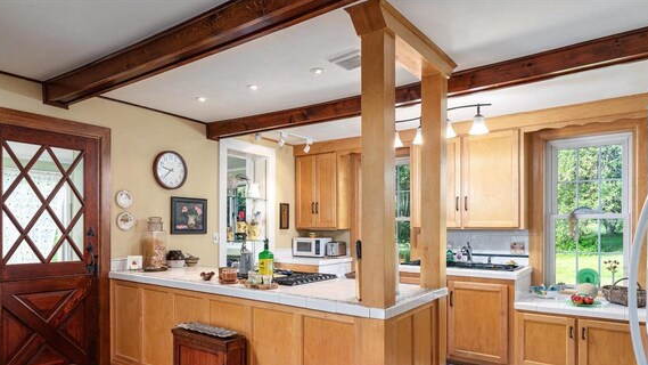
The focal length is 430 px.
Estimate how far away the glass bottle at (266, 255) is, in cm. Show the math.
Endpoints: (266, 239), (265, 275)
Real size ≈ 25.3 cm
Apparent size = √((266 − 265)² + (275 − 239)²) = 36 px
Depth = focal length × real size / apparent size = 430 × 25.3 / 36 = 302.2 cm
